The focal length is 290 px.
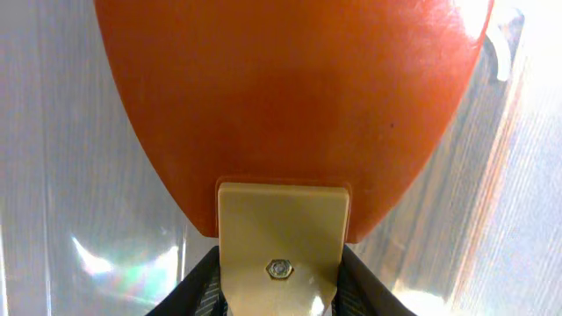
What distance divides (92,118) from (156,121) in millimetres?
125

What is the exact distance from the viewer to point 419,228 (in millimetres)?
156

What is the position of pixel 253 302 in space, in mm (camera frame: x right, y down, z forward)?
(-8, 42, 82)

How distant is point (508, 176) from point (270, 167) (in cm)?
13.8

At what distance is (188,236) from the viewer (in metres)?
0.175

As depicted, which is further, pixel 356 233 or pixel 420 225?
pixel 420 225

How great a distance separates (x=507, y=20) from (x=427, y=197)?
0.091 meters

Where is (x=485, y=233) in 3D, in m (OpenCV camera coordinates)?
(0.109, 0.040, 0.152)

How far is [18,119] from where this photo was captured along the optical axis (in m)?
0.177

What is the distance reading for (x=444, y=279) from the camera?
160 millimetres

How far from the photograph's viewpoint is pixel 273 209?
0.242 ft

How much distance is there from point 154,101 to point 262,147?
1.18 inches

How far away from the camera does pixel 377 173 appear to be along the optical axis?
0.253 feet

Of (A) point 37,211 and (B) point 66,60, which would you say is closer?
(B) point 66,60

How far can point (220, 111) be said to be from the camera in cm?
7.3

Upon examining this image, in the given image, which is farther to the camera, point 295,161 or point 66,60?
point 66,60

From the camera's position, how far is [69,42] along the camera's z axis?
0.531 feet

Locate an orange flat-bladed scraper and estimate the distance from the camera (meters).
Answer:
[290, 104], 0.072 meters
